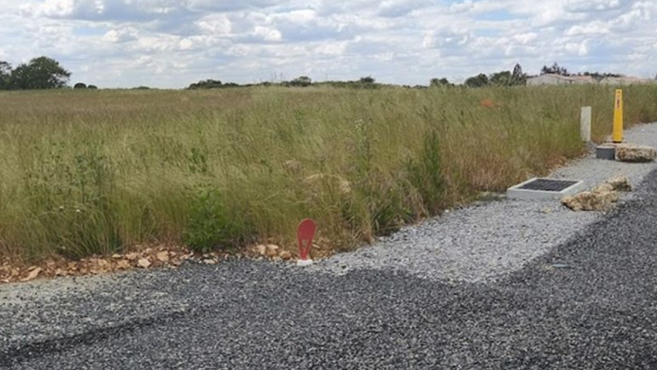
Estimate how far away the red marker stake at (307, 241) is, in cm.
638.3
